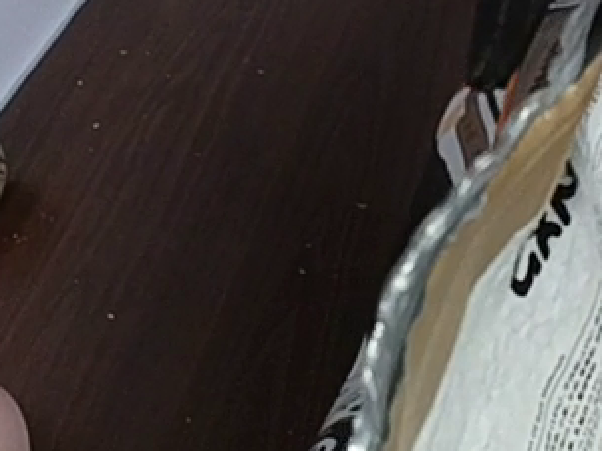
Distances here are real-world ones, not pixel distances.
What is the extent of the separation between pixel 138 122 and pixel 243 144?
0.125 metres

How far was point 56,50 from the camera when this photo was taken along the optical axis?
75.2 cm

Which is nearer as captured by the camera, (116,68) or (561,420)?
(561,420)

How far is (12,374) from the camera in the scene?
489mm

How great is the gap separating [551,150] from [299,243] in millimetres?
374

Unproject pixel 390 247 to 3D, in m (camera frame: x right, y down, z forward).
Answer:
(0.062, 0.015, 0.462)

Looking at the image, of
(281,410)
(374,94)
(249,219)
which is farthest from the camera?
(374,94)

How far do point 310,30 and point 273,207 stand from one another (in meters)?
0.213

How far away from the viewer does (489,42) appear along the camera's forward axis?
119 mm

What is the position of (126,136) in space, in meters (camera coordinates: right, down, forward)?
(-0.166, -0.082, 0.615)

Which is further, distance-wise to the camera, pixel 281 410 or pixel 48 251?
pixel 48 251

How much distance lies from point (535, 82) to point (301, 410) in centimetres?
33.2

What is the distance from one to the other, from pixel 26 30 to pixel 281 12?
0.338 metres

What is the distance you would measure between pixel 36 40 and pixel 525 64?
2.587ft

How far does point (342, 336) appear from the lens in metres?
0.432

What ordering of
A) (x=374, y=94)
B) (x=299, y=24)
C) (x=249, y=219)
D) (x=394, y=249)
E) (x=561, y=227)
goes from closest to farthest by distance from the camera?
(x=561, y=227) → (x=394, y=249) → (x=249, y=219) → (x=374, y=94) → (x=299, y=24)

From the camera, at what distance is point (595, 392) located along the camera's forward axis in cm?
17.6

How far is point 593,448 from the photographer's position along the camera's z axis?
0.173 m

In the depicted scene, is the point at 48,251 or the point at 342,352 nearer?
the point at 342,352

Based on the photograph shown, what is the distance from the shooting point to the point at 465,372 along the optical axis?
13.0 cm

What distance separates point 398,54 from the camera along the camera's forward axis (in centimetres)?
57.8

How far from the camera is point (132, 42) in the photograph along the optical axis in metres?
0.712

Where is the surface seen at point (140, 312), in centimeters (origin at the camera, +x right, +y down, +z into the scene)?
(-12.0, 6.6, 48.9)
